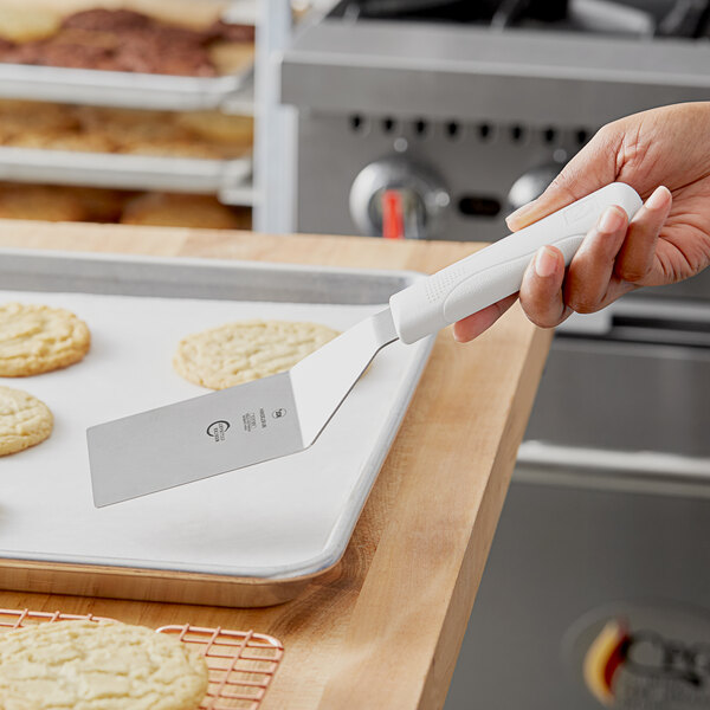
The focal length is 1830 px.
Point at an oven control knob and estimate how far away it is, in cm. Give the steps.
Pixel: (410, 194)
Edges: (350, 188), (446, 207)
Size in pixels = sqrt((446 - 350)^2 + (207 - 188)^2) = 98 px
Physical size: about 6.7 cm
Distance from the camera = focal length * physical size / size in pixels = 1830 * 6.7 / 98 = 125.1 cm
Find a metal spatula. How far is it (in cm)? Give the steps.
Pixel: (323, 373)
Edges: (96, 496), (636, 193)
Size in pixels = sqrt((636 - 96)^2 + (496 - 193)^2) = 619 px
Physical size: about 26.0 cm
Distance from the camera = focal length * physical size / size in pixels = 1830 * 26.0 / 619 = 76.9 cm
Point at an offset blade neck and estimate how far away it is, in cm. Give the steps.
Pixel: (336, 372)
Edges: (298, 418), (388, 309)
Size in pixels = sqrt((388 - 298)^2 + (418 - 309)^2) = 141 px
Physical size: about 6.0 cm
Distance from the camera = focal length * physical size / size in pixels = 1830 * 6.0 / 141 = 77.9 cm
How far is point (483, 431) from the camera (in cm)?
83.8
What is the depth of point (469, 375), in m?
0.902
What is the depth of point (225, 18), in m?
1.635
